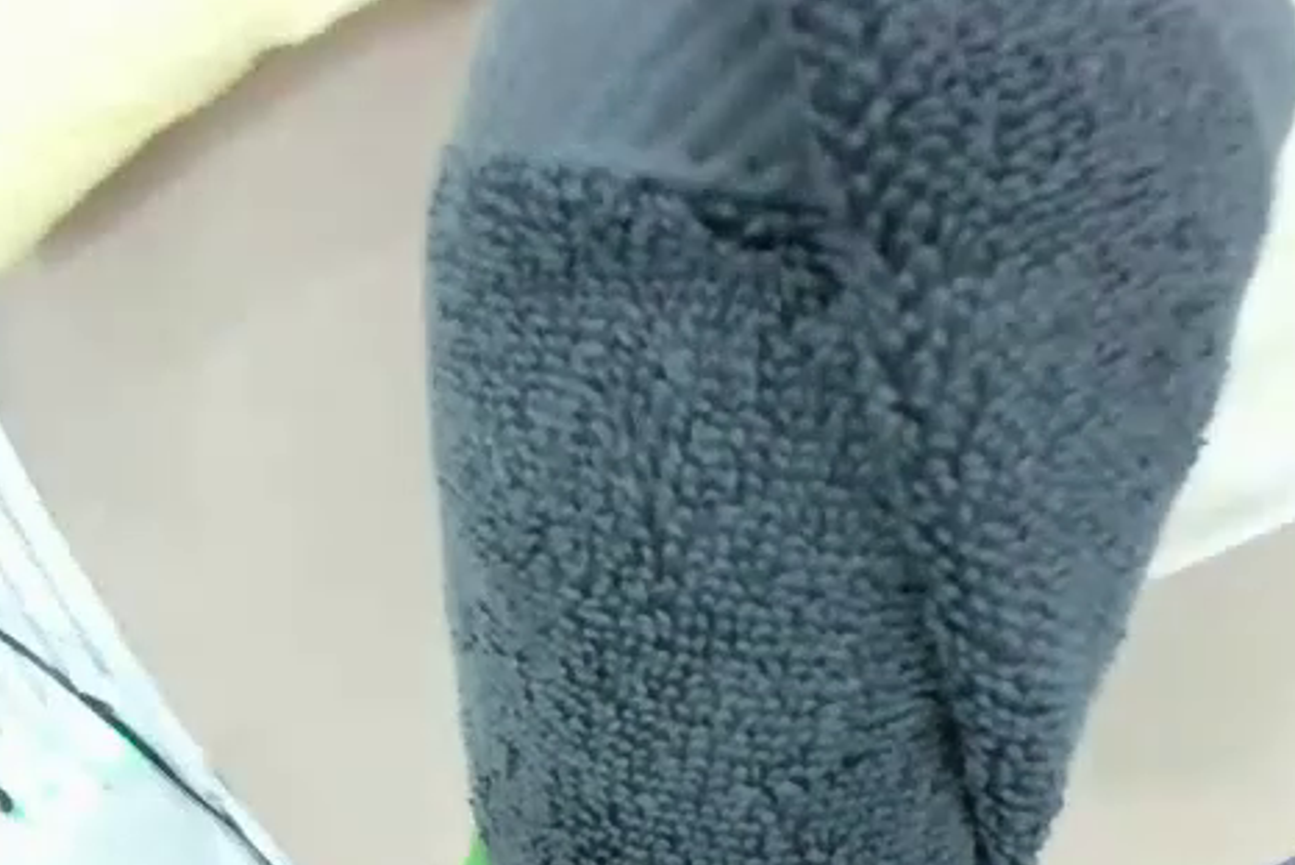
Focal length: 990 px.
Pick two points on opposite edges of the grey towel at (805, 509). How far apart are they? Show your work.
Real span ~ 6.3 cm
Edge pixels: (431, 405), (1132, 600)
Span in the image = sqrt((1132 - 431)**2 + (600 - 405)**2) = 728 px
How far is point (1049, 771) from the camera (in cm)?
8.7
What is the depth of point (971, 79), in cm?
6.1
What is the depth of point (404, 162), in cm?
27.7
